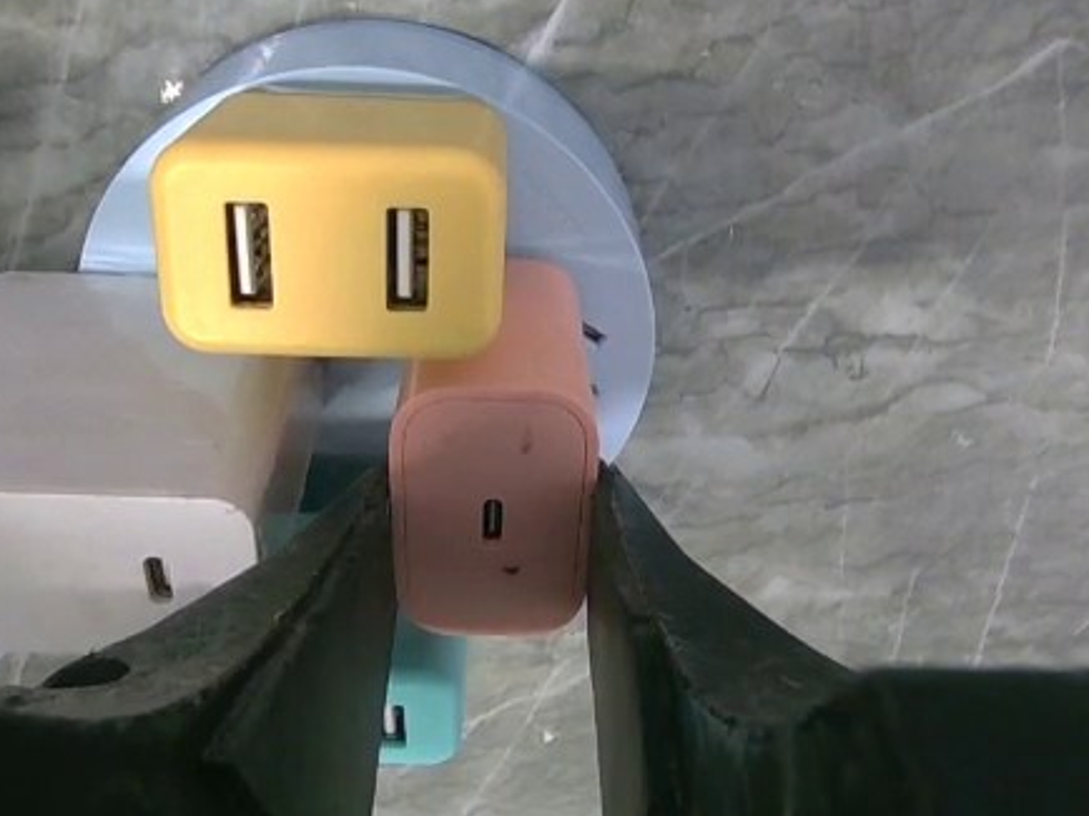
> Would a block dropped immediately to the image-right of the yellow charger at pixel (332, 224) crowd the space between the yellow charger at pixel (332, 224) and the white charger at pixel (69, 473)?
No
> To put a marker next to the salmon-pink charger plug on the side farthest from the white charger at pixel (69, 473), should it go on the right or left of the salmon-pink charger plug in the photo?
Right
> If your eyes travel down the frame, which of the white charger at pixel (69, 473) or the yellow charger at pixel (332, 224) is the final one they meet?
The white charger
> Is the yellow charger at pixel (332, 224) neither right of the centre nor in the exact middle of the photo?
Yes
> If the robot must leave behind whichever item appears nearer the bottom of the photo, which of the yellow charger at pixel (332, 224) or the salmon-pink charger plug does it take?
The yellow charger
